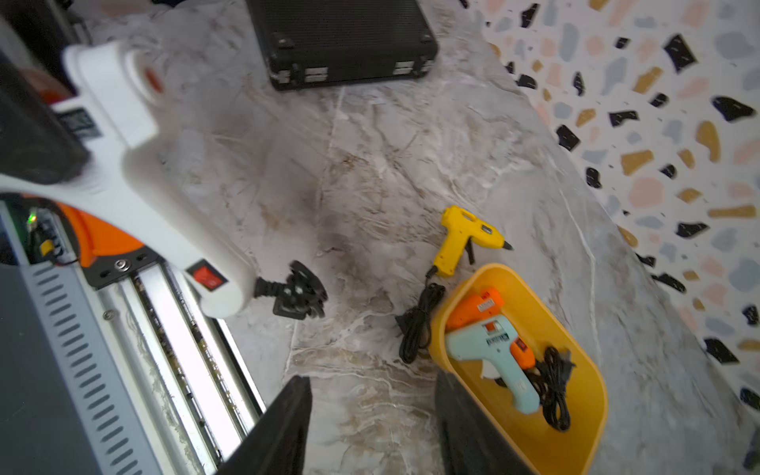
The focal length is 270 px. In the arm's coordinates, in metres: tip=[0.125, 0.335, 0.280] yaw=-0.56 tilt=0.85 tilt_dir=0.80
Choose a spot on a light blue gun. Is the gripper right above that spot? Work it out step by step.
Light blue gun: pixel (498, 349)
Spot straight below the gripper: (325, 357)
Error right in the picture ≈ 0.216 m
Error up in the picture ≈ 0.010 m
Picture right, in the arm's axes = (cos(yaw), sin(yaw)) = (cos(-0.56), sin(-0.56)) = (0.847, -0.531)
Picture up, in the arm's axes = (-sin(yaw), cos(yaw)) = (0.531, 0.847)
Move = error right × picture right + error up × picture up = 0.216 × (0.847, -0.531) + 0.010 × (0.531, 0.847) = (0.188, -0.106) m
New position = tip + move = (0.125, 0.335) + (0.188, -0.106) = (0.313, 0.229) m
Distance to move = √(0.188² + (-0.106)²) = 0.216 m
Lined up (within 0.02 m)? 0.216 ≥ 0.02, so no
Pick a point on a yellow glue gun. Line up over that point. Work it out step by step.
Yellow glue gun: pixel (460, 238)
Spot straight below the gripper: (325, 357)
Error right in the picture ≈ 0.192 m
Error up in the picture ≈ 0.158 m
Picture right, in the arm's axes = (cos(yaw), sin(yaw)) = (cos(-0.56), sin(-0.56)) = (0.847, -0.531)
Picture up, in the arm's axes = (-sin(yaw), cos(yaw)) = (0.531, 0.847)
Move = error right × picture right + error up × picture up = 0.192 × (0.847, -0.531) + 0.158 × (0.531, 0.847) = (0.247, 0.032) m
New position = tip + move = (0.125, 0.335) + (0.247, 0.032) = (0.372, 0.367) m
Distance to move = √(0.247² + 0.032²) = 0.249 m
Lined up before the move (within 0.02 m)? 0.249 ≥ 0.02, so no
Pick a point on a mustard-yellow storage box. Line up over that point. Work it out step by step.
Mustard-yellow storage box: pixel (576, 444)
Spot straight below the gripper: (325, 357)
Error right in the picture ≈ 0.326 m
Error up in the picture ≈ -0.096 m
Picture right, in the arm's axes = (cos(yaw), sin(yaw)) = (cos(-0.56), sin(-0.56)) = (0.847, -0.531)
Picture up, in the arm's axes = (-sin(yaw), cos(yaw)) = (0.531, 0.847)
Move = error right × picture right + error up × picture up = 0.326 × (0.847, -0.531) + (-0.096) × (0.531, 0.847) = (0.225, -0.254) m
New position = tip + move = (0.125, 0.335) + (0.225, -0.254) = (0.350, 0.081) m
Distance to move = √(0.225² + (-0.254)²) = 0.339 m
Lined up before the move (within 0.02 m)? 0.339 ≥ 0.02, so no
